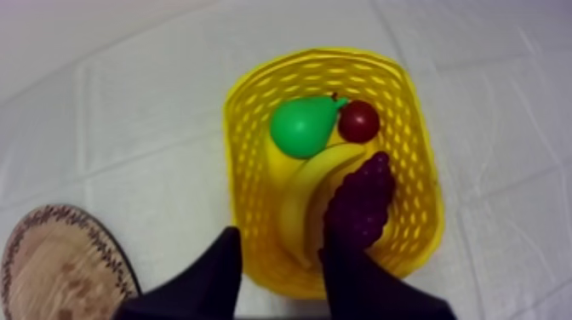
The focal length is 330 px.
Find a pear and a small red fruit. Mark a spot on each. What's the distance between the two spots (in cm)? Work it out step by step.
Pear: pixel (300, 126), depth ≈ 33.2 cm
Small red fruit: pixel (357, 121), depth ≈ 34.6 cm
Difference across the image ≈ 6.1 cm
Depth difference = 34.6 - 33.2 = 1.4 cm
Total distance = √(difference across the image² + depth difference²) = √(6.1² + 1.4²) = 6.3 cm
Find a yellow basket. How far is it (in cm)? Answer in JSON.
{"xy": [247, 170], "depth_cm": 31.0}
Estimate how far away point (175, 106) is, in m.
0.408
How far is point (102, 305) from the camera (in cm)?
35.1
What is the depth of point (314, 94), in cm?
36.6
